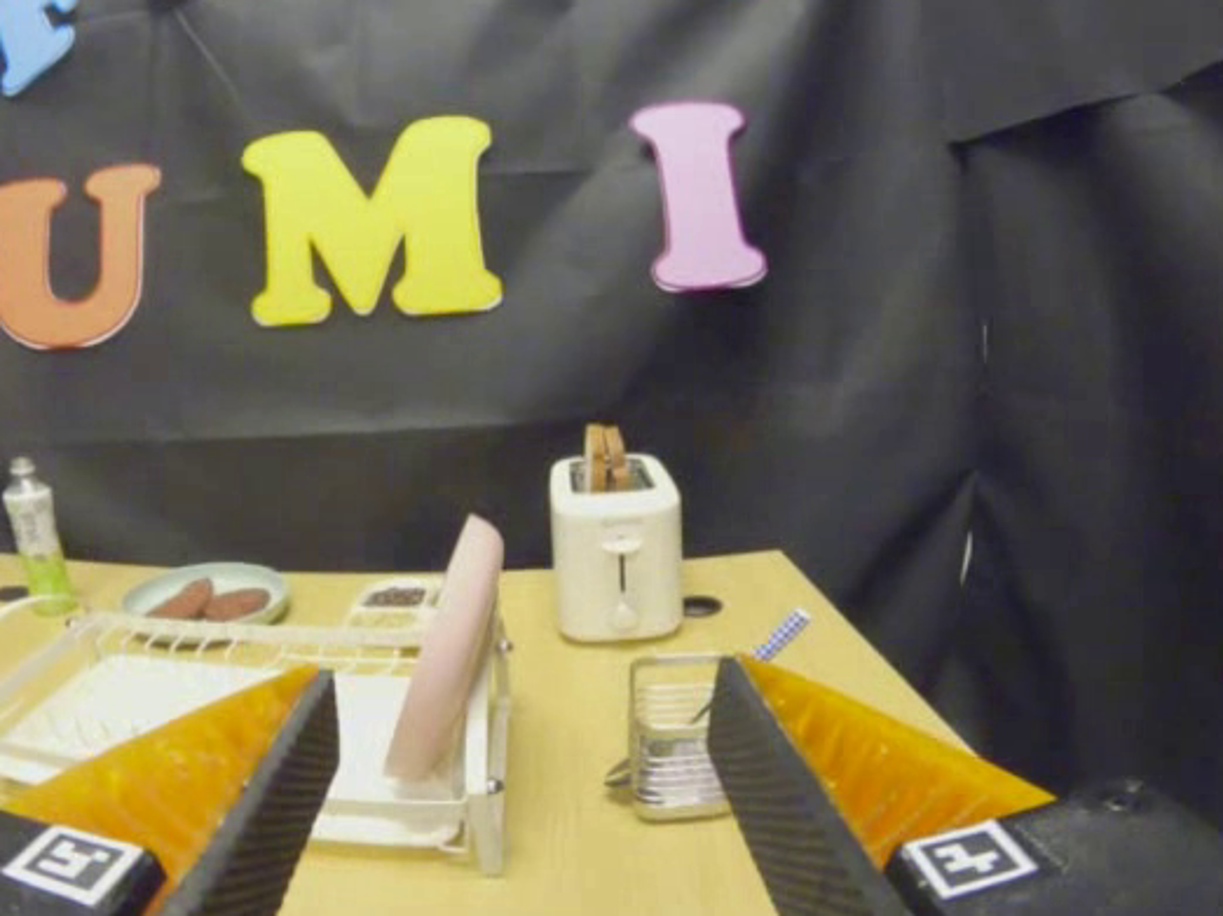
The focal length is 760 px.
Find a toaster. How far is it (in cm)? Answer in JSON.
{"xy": [617, 549], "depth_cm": 67.9}
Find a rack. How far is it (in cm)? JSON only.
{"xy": [132, 692], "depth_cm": 53.3}
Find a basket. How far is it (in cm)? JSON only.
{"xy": [671, 739], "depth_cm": 40.3}
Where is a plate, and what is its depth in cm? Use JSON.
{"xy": [446, 650], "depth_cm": 36.2}
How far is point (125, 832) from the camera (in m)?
0.073
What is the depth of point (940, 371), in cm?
99.7
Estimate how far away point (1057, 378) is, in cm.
81.7
